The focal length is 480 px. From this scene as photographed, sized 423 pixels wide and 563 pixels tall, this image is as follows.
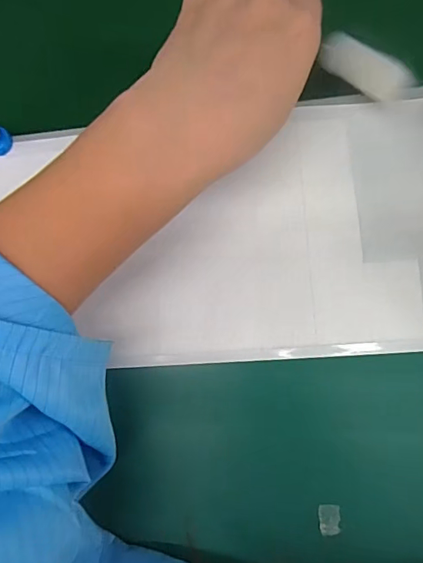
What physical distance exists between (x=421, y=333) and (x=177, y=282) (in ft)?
0.46

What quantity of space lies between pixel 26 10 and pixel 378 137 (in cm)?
31.2

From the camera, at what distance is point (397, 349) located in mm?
266

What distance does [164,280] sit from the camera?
28.5 centimetres

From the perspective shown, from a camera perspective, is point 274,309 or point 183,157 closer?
point 183,157

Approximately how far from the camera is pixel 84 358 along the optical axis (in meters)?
0.22

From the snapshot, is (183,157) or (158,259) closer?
(183,157)

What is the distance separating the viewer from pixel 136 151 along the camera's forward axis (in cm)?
19.9

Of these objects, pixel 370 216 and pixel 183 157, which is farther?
pixel 370 216

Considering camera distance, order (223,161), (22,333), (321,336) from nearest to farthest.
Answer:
(22,333), (223,161), (321,336)

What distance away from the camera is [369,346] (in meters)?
0.27

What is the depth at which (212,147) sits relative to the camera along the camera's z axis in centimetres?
21.3

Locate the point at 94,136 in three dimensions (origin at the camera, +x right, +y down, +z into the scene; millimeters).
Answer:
(-51, -62, 207)

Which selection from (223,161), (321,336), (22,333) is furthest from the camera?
(321,336)

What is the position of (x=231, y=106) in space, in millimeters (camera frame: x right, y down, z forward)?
(8, -76, 210)

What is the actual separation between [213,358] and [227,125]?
5.22 inches

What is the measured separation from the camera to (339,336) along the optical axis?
0.27 m

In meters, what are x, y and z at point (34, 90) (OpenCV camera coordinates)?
(-0.169, -0.182, 0.460)

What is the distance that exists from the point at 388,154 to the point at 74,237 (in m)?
0.19

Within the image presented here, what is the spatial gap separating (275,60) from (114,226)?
0.10 meters

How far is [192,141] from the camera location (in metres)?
0.20

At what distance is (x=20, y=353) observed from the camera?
189 mm

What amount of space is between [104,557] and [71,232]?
171 mm
